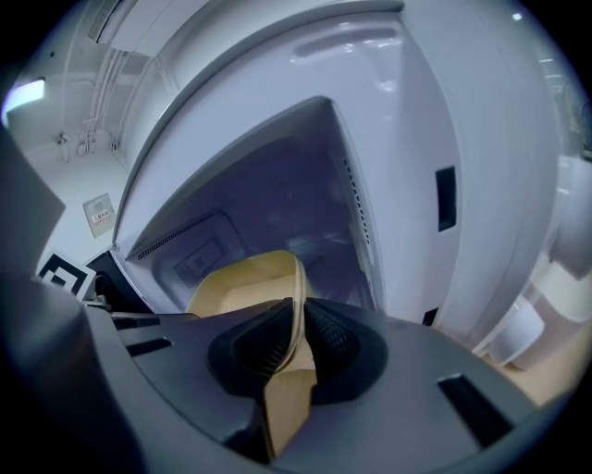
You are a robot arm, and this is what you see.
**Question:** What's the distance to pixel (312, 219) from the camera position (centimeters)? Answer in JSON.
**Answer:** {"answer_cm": 34.3}

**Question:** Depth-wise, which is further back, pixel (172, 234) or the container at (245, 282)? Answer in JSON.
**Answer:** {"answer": "pixel (172, 234)"}

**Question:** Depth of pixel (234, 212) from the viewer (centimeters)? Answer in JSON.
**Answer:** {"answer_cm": 36.2}

